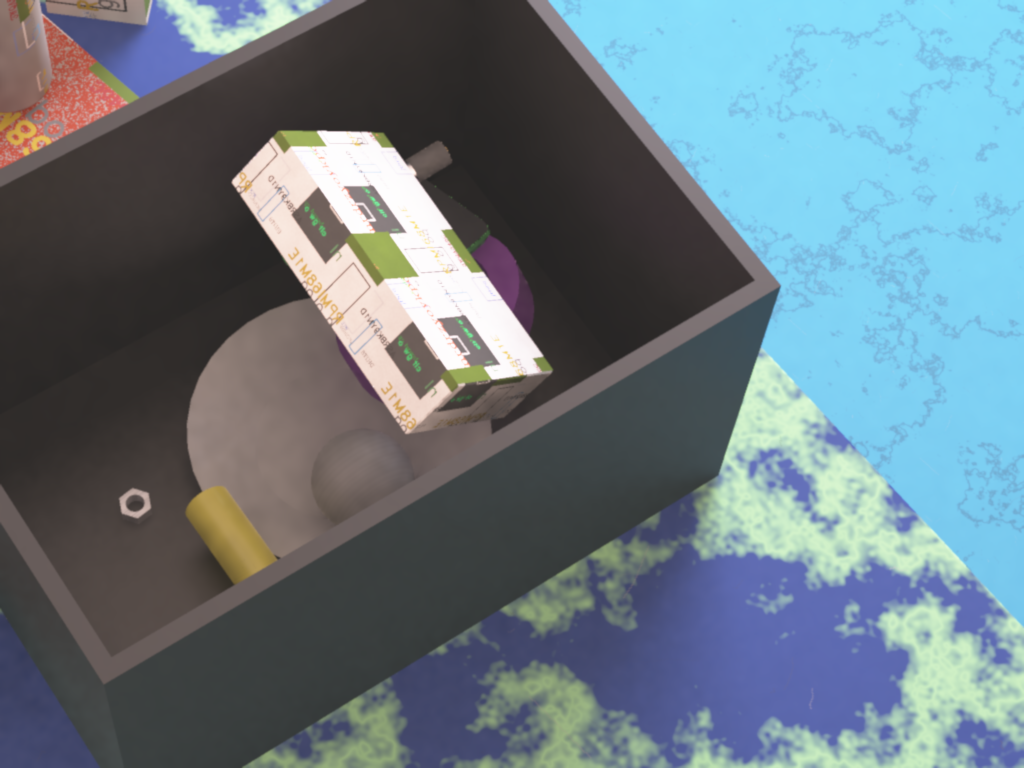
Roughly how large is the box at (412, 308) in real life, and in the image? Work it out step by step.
True size ≈ 17.8 cm
Edge pixels: (285, 131), (491, 418)
Size in the image = √((491 − 285)² + (418 − 131)²) = 353 px
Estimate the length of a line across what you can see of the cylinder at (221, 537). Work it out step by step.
True size ≈ 2.5 cm
Edge pixels: (208, 547), (247, 520)
Size in the image = √((247 − 208)² + (547 − 520)²) = 47 px
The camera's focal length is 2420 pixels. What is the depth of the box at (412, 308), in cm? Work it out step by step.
Distance from the camera = focal length × true size / size in the image = 2420 × 17.8 / 353 = 122.0 cm
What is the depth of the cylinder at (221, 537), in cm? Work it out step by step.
Distance from the camera = focal length × true size / size in the image = 2420 × 2.5 / 47 = 128.7 cm
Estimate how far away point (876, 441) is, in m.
2.178
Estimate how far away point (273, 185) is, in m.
1.206
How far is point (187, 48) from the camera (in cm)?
149.5
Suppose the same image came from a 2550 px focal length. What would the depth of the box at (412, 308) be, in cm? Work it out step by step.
Distance from the camera = focal length × true size / size in the image = 2550 × 17.8 / 353 = 128.6 cm
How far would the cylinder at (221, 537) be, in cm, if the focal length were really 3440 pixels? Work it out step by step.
Distance from the camera = focal length × true size / size in the image = 3440 × 2.5 / 47 = 183.0 cm
